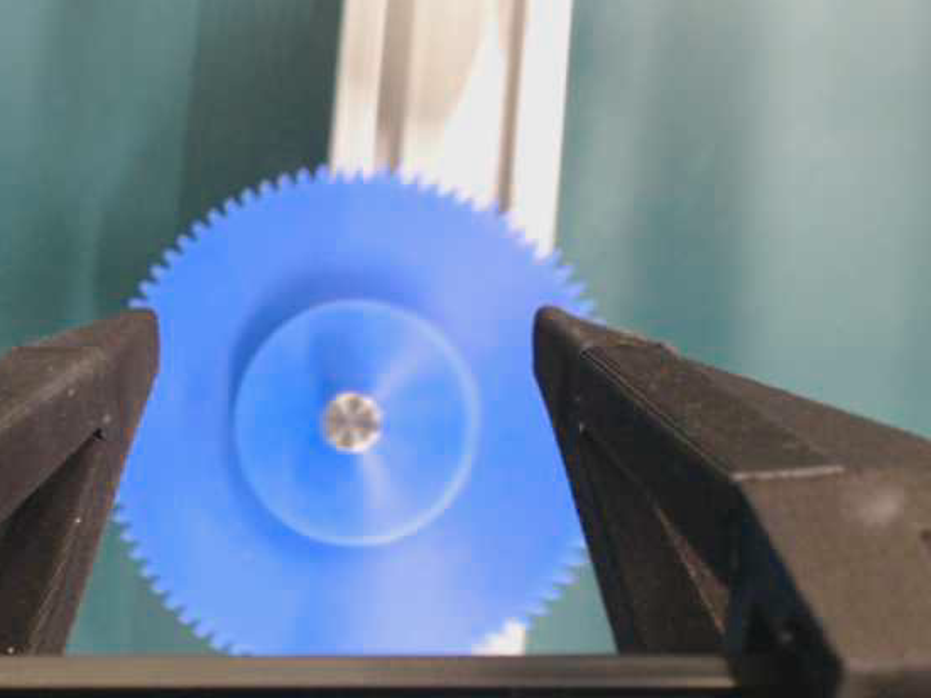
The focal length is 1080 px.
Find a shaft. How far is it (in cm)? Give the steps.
Location: (352, 421)
Edges: (353, 392), (353, 452)
Size in pixels = 452 - 392 = 60 px
Physical size ≈ 1.1 cm
Distance = focal length * physical size / size in pixels = 1080 * 1.1 / 60 = 19.8 cm
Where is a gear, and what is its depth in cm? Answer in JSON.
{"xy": [408, 565], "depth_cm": 22.3}
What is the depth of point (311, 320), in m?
0.215
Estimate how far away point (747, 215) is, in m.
0.296
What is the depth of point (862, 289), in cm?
29.2
